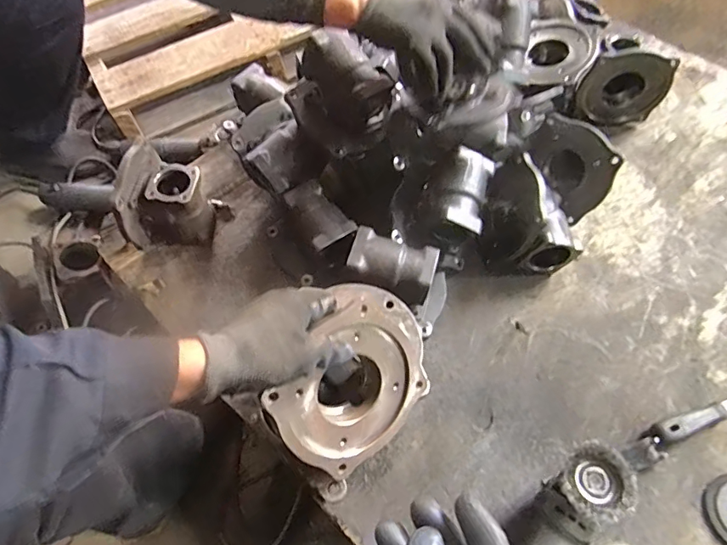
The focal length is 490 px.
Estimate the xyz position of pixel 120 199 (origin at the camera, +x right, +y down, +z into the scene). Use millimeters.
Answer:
(-357, -108, 715)

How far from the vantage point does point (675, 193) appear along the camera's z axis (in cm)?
88.5

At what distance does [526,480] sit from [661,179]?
2.014ft

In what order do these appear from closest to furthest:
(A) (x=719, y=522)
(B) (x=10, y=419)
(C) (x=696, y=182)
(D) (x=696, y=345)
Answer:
(B) (x=10, y=419)
(A) (x=719, y=522)
(D) (x=696, y=345)
(C) (x=696, y=182)

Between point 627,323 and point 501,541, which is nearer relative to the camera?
point 501,541

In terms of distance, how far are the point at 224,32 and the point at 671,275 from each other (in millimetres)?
1070

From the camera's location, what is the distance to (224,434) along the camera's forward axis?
79.8 centimetres

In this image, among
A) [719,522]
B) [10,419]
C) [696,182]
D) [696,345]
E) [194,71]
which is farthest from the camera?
[194,71]

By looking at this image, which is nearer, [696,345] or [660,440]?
[660,440]

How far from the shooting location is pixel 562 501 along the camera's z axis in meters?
0.57

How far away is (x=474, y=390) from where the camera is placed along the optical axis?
0.71 meters

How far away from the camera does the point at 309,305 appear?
43.5cm

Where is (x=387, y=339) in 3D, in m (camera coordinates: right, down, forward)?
(0.025, 0.070, 0.504)

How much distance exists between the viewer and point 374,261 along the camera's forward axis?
685 mm

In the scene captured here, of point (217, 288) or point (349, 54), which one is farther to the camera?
point (217, 288)

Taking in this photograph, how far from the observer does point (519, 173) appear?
2.611 ft

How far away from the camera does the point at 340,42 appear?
0.69 meters

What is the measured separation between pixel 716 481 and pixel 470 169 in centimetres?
53.6

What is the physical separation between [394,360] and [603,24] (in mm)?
845

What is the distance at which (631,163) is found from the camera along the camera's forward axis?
919 mm

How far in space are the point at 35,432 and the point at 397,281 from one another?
1.511 ft

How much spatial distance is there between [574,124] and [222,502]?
2.689 feet

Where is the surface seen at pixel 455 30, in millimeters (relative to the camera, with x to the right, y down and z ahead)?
(115, -303, 608)
